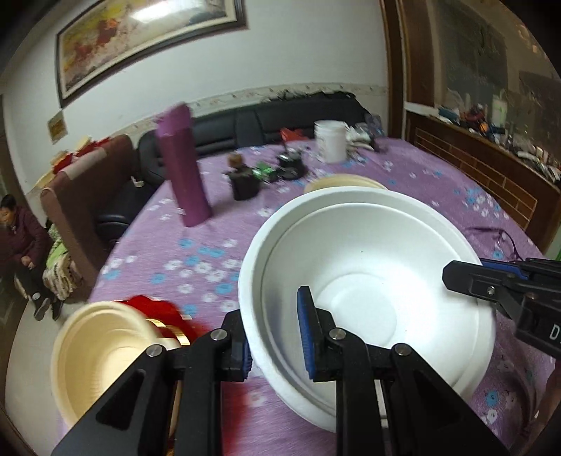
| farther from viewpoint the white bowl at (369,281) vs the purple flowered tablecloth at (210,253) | The purple flowered tablecloth. |
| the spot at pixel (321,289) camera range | 15.2 centimetres. |
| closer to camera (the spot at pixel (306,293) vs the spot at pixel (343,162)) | The spot at pixel (306,293). |
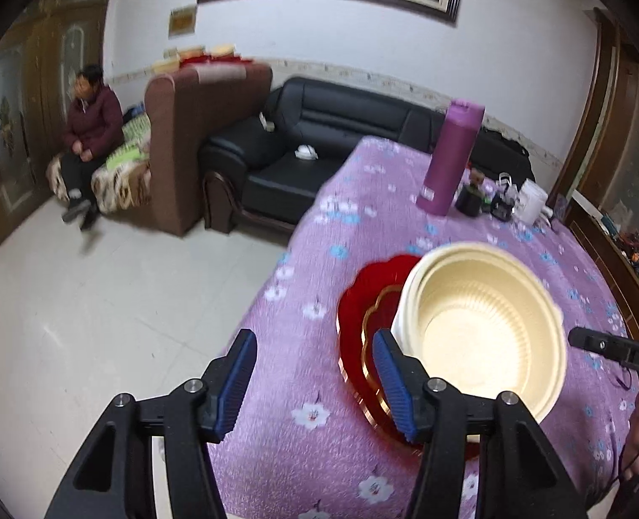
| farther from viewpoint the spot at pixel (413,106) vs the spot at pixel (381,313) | The spot at pixel (413,106). |
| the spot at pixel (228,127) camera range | 126.5 centimetres. |
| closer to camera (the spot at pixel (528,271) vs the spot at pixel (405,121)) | The spot at pixel (528,271). |
